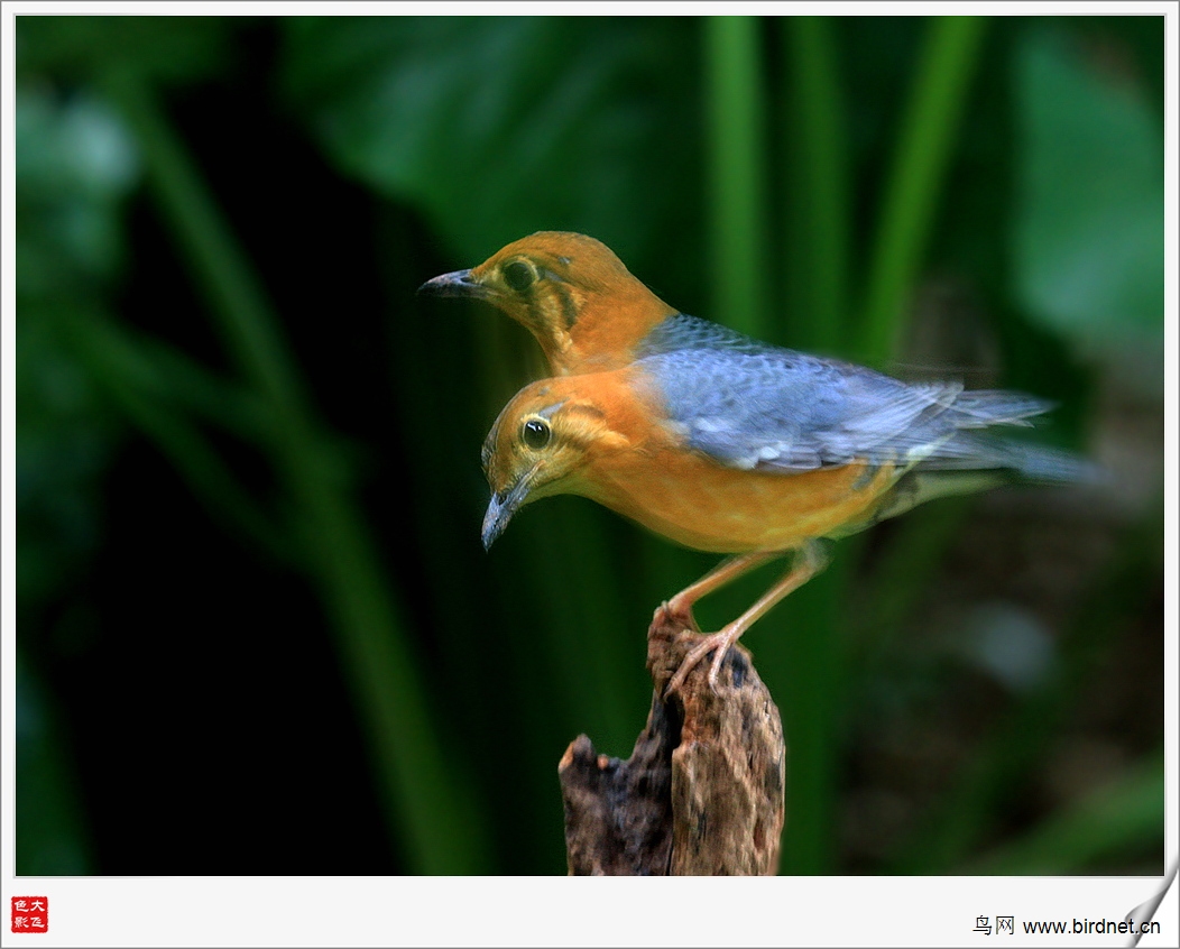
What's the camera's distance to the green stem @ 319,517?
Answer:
The green stem @ 319,517 sits about 0.845 m away.
